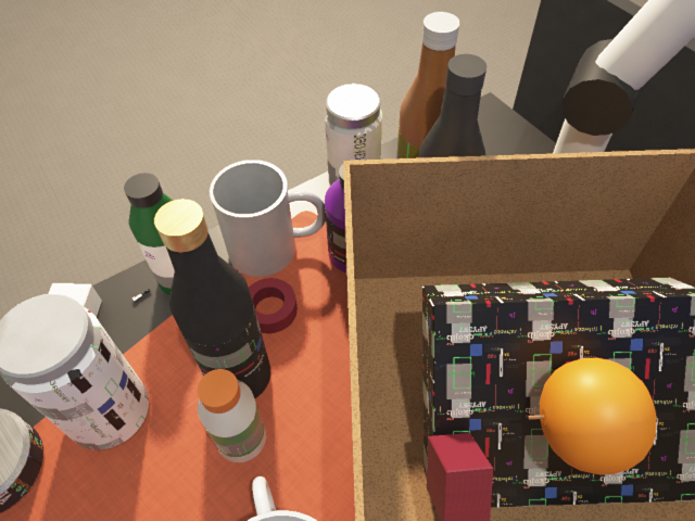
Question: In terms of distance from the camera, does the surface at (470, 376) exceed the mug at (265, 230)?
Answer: No.

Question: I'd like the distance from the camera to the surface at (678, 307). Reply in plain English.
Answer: Along the camera's viewing axis, the surface at (678, 307) is 41.8 cm out.

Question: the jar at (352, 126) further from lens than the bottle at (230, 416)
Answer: Yes.

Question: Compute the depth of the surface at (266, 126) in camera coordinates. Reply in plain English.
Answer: Judging by eye, the surface at (266, 126) is 184.8 cm from the camera.

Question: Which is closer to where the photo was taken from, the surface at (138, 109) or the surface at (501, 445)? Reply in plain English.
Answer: Between the surface at (138, 109) and the surface at (501, 445), the lens is nearest to the surface at (501, 445).

